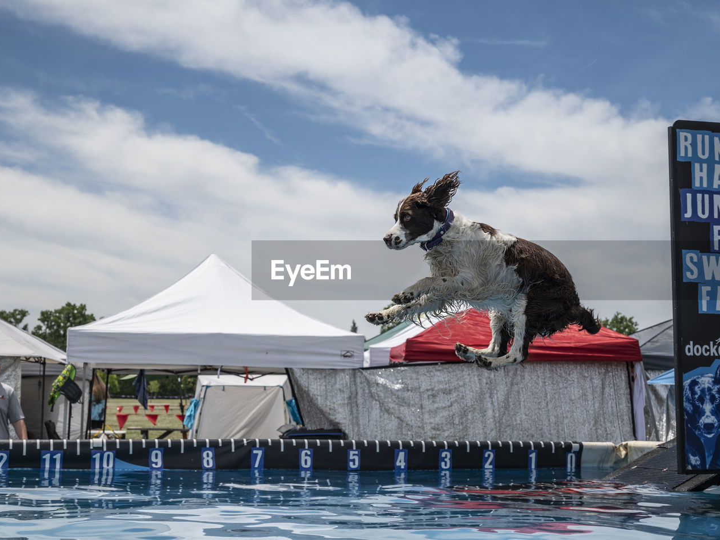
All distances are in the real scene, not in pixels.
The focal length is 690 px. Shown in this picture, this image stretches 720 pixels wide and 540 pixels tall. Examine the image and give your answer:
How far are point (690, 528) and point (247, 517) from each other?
164 inches

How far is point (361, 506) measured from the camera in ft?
24.6

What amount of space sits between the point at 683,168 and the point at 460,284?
4057 millimetres

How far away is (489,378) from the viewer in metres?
13.1

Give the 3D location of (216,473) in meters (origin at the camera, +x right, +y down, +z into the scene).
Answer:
(-2.07, 2.94, 9.95)

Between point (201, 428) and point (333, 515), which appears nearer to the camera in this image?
point (333, 515)

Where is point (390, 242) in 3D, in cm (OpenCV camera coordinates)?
(20, -18, 448)

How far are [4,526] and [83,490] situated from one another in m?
2.27

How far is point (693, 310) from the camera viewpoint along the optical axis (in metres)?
7.38

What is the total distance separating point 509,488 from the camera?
9.03 metres

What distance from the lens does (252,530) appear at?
5.88m

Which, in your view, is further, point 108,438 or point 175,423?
point 175,423

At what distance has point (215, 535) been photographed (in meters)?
5.61

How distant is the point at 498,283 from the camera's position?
16.0ft

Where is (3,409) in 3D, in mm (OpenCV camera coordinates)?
(-4913, 1916, 9481)

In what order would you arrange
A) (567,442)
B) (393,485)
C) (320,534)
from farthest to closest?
(567,442), (393,485), (320,534)

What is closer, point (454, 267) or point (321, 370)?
point (454, 267)

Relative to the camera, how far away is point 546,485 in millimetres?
9349

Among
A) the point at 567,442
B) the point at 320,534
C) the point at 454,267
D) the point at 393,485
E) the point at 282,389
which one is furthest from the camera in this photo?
the point at 282,389

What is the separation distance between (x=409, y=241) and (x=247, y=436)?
14.2m

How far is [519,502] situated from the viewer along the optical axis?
783 cm

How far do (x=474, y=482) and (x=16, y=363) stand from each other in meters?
11.2

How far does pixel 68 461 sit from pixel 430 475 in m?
5.20
